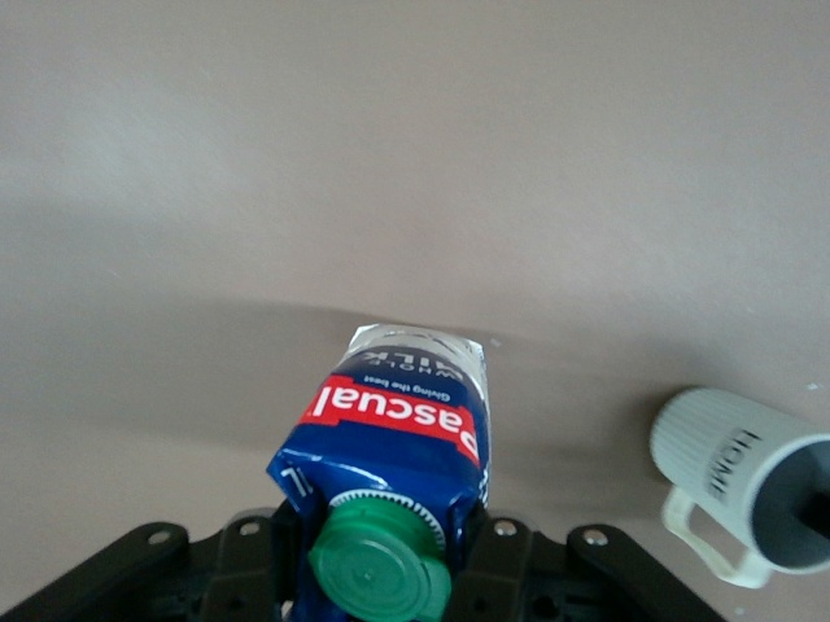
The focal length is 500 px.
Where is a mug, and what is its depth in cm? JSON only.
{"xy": [745, 476], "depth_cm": 27.0}
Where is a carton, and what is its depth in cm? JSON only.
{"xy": [397, 454], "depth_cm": 13.2}
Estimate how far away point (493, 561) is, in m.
0.101
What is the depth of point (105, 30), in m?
0.304
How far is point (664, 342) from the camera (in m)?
0.355
